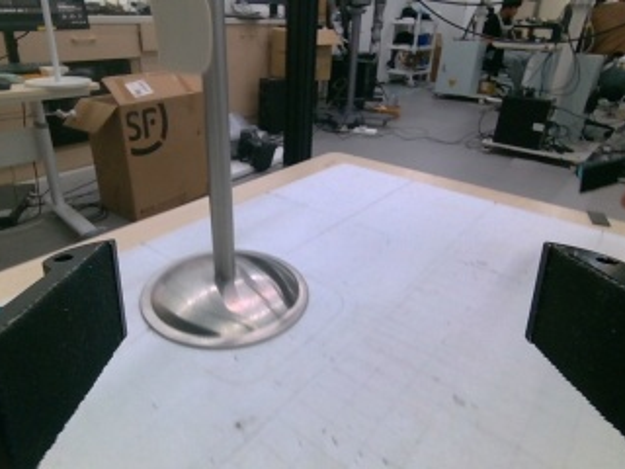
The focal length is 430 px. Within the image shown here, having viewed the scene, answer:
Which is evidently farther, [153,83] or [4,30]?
[153,83]

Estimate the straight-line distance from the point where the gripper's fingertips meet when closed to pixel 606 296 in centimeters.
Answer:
6.2

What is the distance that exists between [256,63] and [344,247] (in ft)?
10.41

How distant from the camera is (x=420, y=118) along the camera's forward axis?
4.31 meters

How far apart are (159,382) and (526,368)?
0.873 feet

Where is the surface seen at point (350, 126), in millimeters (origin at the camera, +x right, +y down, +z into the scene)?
(326, -944, 3727)

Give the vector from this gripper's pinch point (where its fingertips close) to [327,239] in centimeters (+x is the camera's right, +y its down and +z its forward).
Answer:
(1.4, -0.2, 37.6)

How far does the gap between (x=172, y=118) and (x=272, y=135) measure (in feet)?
4.91

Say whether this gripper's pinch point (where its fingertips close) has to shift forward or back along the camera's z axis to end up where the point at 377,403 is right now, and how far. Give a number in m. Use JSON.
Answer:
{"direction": "forward", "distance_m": 0.170}

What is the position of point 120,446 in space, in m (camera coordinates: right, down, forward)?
(-0.113, 0.124, 0.239)

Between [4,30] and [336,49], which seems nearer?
[4,30]

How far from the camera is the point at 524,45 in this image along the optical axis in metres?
4.62

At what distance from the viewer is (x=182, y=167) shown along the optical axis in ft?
6.74

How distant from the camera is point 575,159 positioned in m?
3.01

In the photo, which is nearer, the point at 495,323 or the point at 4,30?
the point at 495,323

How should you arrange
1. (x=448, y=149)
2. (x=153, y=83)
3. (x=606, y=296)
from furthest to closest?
(x=448, y=149), (x=153, y=83), (x=606, y=296)

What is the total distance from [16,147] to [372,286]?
73.99 inches

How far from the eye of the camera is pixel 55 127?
236.1cm

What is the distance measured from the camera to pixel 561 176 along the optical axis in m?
2.86

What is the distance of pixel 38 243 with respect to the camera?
1.70 meters

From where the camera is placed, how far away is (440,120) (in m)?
4.29

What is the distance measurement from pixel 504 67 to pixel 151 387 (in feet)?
19.72

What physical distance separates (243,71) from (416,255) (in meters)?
3.10

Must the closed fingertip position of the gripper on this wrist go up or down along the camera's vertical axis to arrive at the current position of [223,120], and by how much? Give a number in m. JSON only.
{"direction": "up", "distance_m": 0.093}

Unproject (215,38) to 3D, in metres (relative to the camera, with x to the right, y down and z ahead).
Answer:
(-0.068, -0.137, 0.290)

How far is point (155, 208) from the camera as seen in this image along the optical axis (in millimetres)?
1992

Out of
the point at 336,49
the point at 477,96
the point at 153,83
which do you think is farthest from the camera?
the point at 477,96
